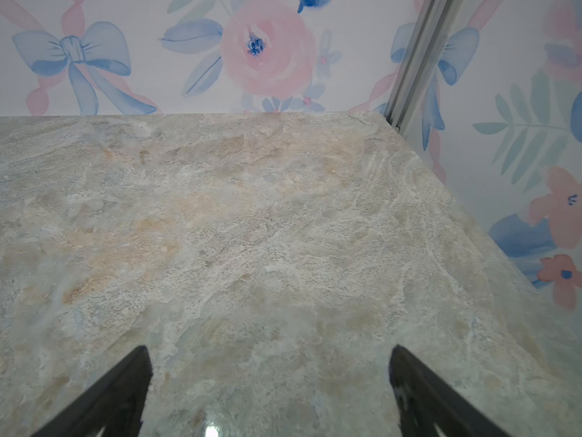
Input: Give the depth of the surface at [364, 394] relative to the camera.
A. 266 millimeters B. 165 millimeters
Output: B
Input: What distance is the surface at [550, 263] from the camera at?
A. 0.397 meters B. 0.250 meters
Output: B
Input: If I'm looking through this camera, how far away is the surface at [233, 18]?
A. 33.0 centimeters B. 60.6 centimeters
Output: A
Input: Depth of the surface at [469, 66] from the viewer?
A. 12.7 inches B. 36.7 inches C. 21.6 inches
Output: A
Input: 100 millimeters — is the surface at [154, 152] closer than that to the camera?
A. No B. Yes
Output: A
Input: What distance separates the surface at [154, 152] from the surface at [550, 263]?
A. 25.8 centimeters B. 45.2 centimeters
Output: B
